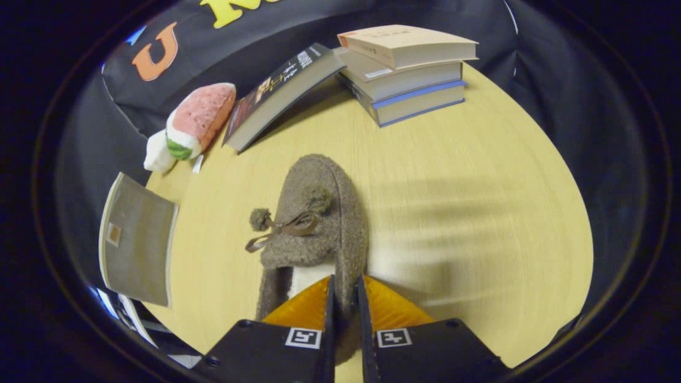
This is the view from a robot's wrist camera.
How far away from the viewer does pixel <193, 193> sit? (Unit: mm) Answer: 329 mm
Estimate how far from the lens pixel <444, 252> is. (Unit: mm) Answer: 150 mm
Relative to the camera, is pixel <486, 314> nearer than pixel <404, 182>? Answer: Yes
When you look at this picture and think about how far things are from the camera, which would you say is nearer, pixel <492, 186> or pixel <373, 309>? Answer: Pixel <373, 309>
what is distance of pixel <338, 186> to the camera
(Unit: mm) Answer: 174 mm
